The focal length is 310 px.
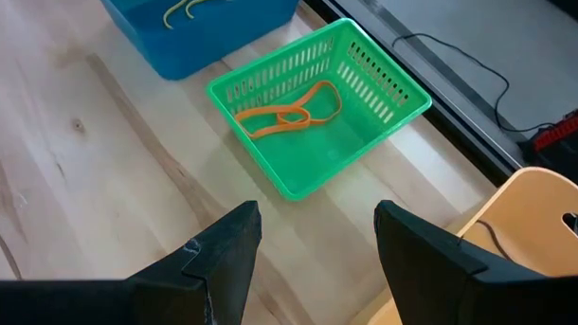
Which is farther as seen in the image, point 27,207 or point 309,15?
point 309,15

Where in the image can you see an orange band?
(286, 113)

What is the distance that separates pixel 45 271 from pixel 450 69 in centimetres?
171.3

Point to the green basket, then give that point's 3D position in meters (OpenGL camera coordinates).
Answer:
(370, 81), at (0.077, 0.076, -0.290)

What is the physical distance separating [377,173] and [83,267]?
0.808 ft

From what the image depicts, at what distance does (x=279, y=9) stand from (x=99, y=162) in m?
0.222

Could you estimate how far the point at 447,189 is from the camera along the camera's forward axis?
11.20 inches

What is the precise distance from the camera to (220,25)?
0.274 m

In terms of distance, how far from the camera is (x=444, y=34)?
1.621 metres

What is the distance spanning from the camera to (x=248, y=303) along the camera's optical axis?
22.6cm

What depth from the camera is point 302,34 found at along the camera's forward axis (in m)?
0.342

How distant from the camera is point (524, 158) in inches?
52.13

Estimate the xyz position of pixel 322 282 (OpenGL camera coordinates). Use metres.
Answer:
(0.026, -0.093, -0.238)

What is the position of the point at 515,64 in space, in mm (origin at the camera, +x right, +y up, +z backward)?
(1194, 513, -1587)

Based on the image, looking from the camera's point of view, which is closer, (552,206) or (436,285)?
(436,285)

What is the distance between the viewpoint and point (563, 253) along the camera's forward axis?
0.766ft

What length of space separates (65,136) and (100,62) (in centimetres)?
8.3

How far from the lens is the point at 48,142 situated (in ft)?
0.845

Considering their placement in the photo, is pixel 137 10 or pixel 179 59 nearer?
pixel 179 59
